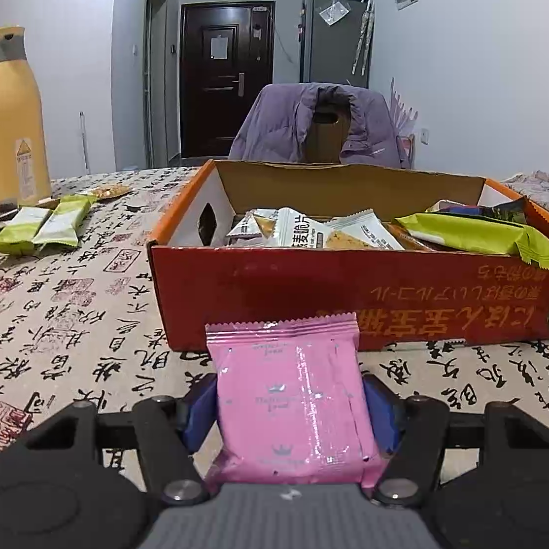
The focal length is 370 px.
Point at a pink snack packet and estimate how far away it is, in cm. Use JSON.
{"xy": [295, 397], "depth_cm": 13.6}
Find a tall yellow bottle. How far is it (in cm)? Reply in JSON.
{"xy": [6, 117], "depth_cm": 37.7}
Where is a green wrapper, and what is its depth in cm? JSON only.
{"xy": [482, 237], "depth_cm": 21.9}
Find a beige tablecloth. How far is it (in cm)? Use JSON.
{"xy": [63, 318], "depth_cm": 23.6}
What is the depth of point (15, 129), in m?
0.40
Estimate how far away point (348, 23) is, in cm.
243.3
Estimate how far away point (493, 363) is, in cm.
21.5
